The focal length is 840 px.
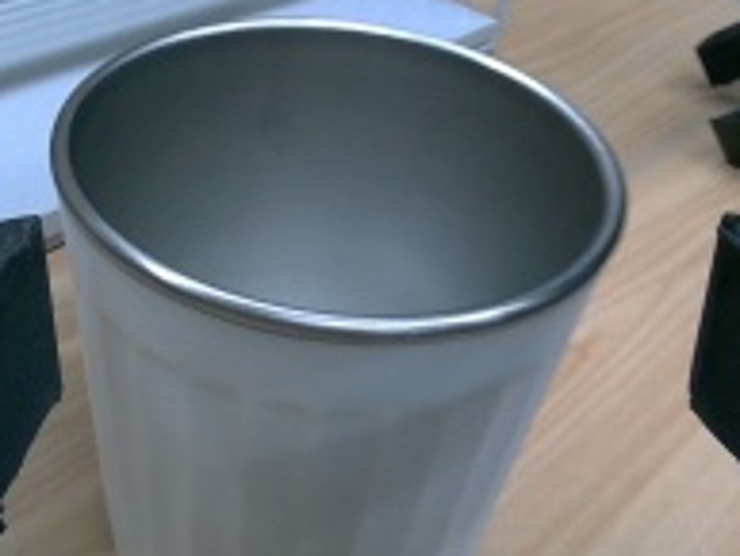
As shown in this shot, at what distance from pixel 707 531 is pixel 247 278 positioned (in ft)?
0.430

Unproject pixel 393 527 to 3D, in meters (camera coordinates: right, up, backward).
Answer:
(0.003, -0.039, -0.132)

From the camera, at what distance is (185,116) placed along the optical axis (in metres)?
0.159

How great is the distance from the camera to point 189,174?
0.164m

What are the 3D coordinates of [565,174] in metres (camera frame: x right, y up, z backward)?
(0.033, 0.018, -0.144)

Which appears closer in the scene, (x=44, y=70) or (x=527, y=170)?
(x=527, y=170)

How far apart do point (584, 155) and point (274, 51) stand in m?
0.063

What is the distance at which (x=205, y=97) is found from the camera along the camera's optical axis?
0.160 metres

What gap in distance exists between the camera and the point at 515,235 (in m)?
0.157

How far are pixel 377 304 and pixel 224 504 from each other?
65mm

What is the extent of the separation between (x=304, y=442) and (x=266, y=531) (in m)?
0.024

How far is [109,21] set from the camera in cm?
35.8

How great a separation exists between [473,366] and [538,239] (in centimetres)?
4.8

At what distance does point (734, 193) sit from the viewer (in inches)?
13.21

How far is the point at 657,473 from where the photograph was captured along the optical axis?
222 millimetres

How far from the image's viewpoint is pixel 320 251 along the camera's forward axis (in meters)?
0.180

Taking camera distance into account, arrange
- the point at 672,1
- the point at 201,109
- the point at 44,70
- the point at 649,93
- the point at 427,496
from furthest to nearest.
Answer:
the point at 672,1 → the point at 649,93 → the point at 44,70 → the point at 201,109 → the point at 427,496

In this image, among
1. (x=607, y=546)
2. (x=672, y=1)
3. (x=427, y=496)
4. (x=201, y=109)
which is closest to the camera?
(x=427, y=496)

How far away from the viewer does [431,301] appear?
0.571 feet

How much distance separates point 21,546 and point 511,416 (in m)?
0.120

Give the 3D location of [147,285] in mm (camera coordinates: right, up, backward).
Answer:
(-28, -1, -103)

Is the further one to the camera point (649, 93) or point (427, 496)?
point (649, 93)

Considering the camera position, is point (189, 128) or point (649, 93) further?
point (649, 93)
